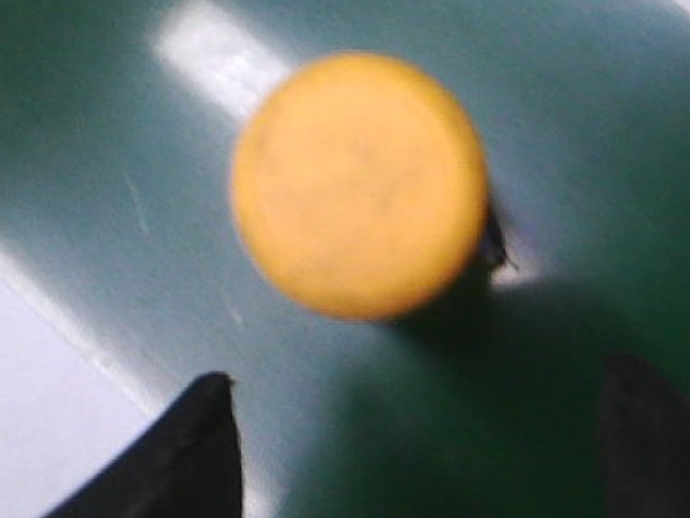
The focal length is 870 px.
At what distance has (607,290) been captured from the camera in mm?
189

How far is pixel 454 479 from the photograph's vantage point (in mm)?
193

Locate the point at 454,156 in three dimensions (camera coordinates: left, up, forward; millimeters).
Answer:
(-15, 14, 121)

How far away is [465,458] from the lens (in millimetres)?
192

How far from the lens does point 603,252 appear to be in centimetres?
19.0

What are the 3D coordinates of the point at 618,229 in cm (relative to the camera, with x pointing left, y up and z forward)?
(-6.0, 0.6, 19.0)

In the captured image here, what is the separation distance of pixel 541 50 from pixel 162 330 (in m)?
0.108

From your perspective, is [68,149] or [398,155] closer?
[398,155]

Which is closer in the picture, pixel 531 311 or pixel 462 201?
pixel 462 201

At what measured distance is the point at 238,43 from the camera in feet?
0.681

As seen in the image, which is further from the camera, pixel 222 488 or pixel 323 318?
pixel 323 318

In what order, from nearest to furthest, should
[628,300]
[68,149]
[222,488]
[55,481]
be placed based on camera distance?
[222,488], [628,300], [68,149], [55,481]

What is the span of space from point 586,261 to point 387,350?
1.90 inches

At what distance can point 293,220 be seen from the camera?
125 millimetres

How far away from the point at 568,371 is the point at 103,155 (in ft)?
0.389

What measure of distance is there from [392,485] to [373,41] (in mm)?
100

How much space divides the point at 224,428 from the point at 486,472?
0.100 meters

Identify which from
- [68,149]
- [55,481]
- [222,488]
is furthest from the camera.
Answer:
[55,481]

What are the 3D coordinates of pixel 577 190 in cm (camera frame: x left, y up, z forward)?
(-5.2, 1.5, 19.2)

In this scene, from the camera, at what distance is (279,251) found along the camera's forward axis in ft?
0.411

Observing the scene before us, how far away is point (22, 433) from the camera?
0.935 feet

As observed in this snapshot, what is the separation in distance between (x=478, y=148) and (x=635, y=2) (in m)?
0.093

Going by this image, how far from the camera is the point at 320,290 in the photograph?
0.124 meters
